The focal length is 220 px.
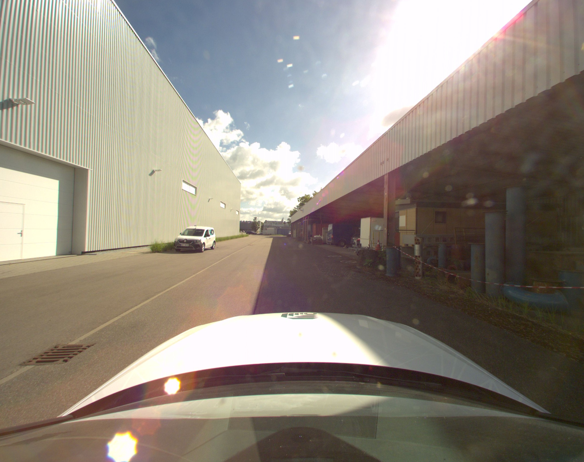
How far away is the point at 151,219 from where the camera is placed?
1723 centimetres

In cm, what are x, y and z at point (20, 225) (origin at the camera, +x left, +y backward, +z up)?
(1129, -894, 15)

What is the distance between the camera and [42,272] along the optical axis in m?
7.13

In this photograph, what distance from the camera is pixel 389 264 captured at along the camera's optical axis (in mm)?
7383

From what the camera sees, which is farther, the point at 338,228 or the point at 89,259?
the point at 338,228

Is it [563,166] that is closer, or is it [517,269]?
[517,269]

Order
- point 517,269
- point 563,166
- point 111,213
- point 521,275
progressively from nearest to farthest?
point 517,269 < point 521,275 < point 563,166 < point 111,213

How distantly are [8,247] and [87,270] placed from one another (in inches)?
152

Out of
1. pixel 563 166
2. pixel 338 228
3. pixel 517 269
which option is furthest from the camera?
pixel 338 228

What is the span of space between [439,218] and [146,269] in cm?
1337

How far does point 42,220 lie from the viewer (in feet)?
32.0

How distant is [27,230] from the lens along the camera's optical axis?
922 cm

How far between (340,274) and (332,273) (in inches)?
12.6

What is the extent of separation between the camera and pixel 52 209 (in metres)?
10.2

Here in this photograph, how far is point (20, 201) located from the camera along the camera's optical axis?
29.4 feet

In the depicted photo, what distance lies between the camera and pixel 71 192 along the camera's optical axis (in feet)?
36.5

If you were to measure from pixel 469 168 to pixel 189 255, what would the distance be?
54.8 ft

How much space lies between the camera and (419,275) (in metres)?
6.89

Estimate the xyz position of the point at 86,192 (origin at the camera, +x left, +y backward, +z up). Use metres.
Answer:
(10.87, -11.36, 1.90)

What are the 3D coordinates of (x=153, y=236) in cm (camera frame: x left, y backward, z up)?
(1149, -1758, -56)

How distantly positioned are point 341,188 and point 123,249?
1503 cm

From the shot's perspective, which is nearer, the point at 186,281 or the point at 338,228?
the point at 186,281

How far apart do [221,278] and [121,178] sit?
11654 millimetres
